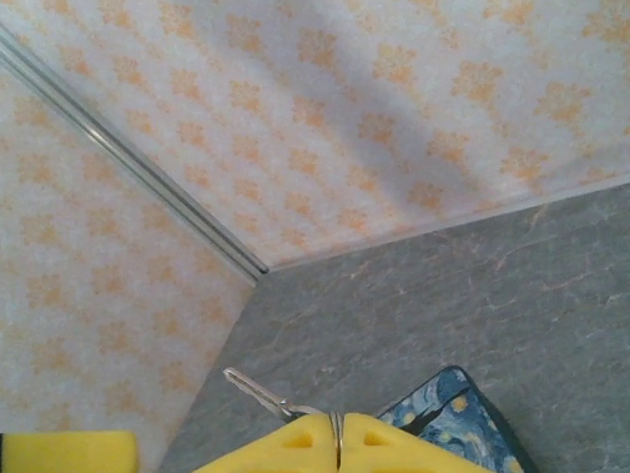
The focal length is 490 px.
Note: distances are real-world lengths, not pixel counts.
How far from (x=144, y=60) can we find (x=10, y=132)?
0.788 feet

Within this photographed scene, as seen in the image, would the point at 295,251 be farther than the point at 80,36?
Yes

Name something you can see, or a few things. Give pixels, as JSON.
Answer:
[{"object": "key", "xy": [258, 394]}]

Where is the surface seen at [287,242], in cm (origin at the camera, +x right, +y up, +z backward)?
(-5.0, -1.2, -90.8)

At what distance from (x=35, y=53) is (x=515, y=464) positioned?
85.2 centimetres

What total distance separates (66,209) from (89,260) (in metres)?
0.087

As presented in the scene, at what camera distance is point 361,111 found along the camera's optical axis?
627 mm

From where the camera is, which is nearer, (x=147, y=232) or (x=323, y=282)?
(x=323, y=282)

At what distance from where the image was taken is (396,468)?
0.070 m

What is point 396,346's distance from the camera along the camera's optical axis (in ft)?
1.888

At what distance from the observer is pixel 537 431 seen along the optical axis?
1.288ft

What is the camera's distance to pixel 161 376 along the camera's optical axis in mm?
829

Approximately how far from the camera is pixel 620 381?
1.228 ft

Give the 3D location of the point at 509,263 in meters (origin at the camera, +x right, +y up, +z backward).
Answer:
(0.222, -0.031, -0.542)

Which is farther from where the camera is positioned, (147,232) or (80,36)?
(147,232)

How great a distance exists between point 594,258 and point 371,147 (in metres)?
0.315

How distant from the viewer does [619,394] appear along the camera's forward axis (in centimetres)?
36.8

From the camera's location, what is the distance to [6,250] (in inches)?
28.28
